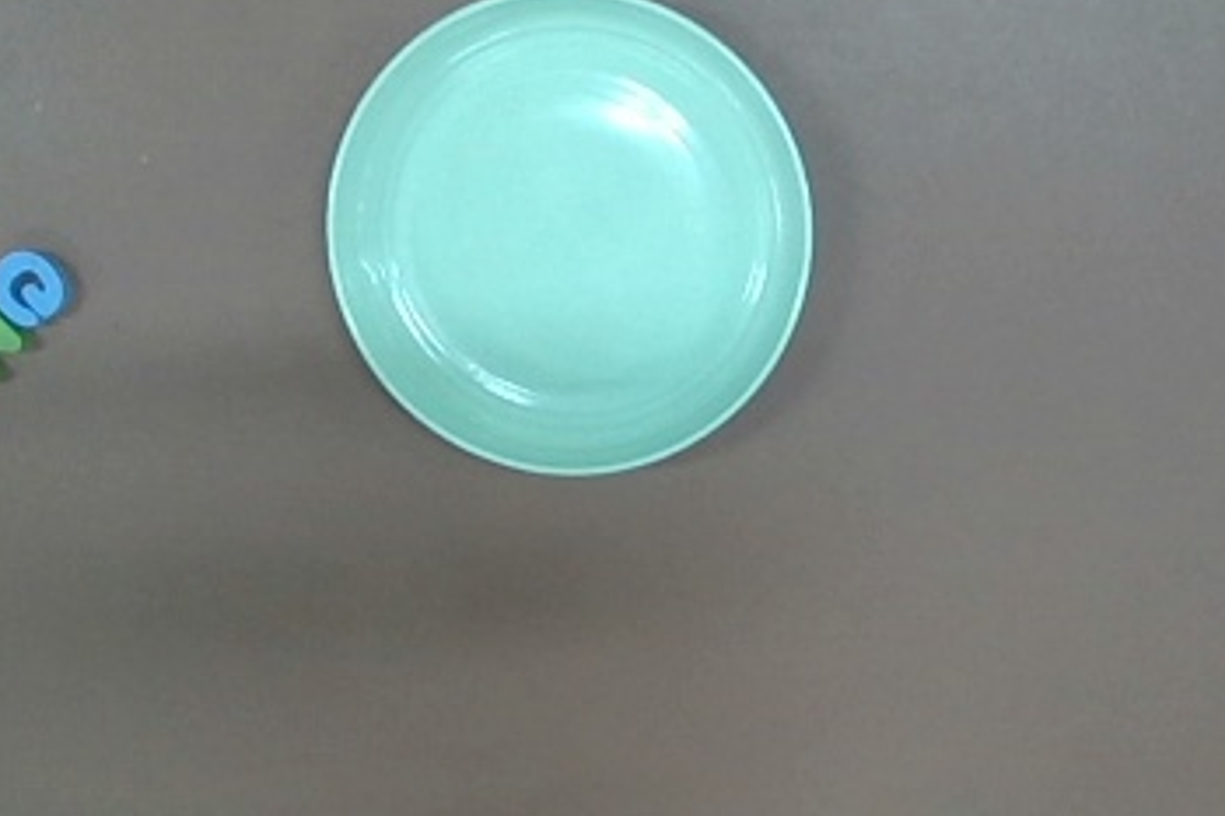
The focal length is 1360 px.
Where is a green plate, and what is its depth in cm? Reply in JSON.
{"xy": [572, 194], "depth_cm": 57.1}
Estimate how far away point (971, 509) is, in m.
0.60
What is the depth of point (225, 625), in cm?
61.7
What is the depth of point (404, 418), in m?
0.59
